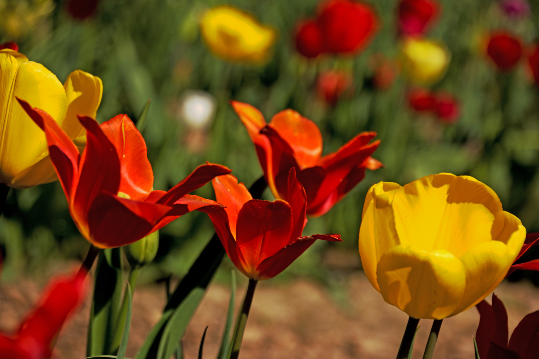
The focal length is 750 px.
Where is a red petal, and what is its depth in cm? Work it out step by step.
Location: (94, 170)
Edge pixels: (88, 239), (98, 125)
Span in pixels = sqrt((98 - 88)^2 + (239 - 125)^2) = 114 px
Actual span: about 4.9 cm
Distance from the camera = focal length * actual span / span in pixels = 750 * 4.9 / 114 = 32.2 cm
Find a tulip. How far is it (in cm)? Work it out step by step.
Location: (116, 180)
Edge pixels: (19, 101), (219, 206)
Span in pixels = sqrt((219 - 19)^2 + (206 - 101)^2) = 226 px
Actual span: about 9.6 cm
Distance from the camera = focal length * actual span / span in pixels = 750 * 9.6 / 226 = 31.9 cm
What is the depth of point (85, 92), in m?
0.353
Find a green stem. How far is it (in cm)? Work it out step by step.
Location: (124, 311)
Edge pixels: (112, 352), (136, 267)
Span in pixels = sqrt((136 - 112)^2 + (352 - 267)^2) = 88 px
Actual span: about 4.9 cm
Distance from the camera = focal length * actual span / span in pixels = 750 * 4.9 / 88 = 41.8 cm
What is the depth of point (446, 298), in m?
0.320
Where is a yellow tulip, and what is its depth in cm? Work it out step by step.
Location: (437, 244)
Edge pixels: (359, 246), (523, 241)
Span in pixels = sqrt((523 - 359)^2 + (246 - 241)^2) = 164 px
Actual span: about 7.2 cm
Distance from the camera = focal length * actual span / span in pixels = 750 * 7.2 / 164 = 32.9 cm
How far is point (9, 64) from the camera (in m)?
0.336
